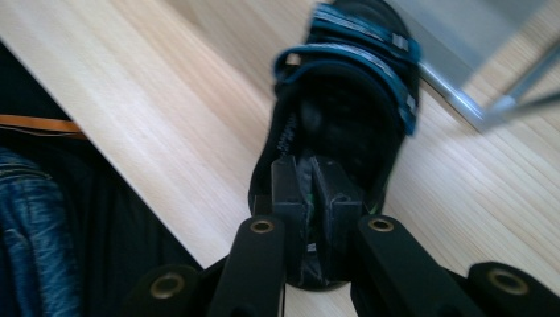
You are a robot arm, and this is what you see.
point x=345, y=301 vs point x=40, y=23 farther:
Point x=40, y=23.
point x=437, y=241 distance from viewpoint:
0.20 m.
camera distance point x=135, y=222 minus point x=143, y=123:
0.08 m.
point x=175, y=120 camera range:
0.22 m.
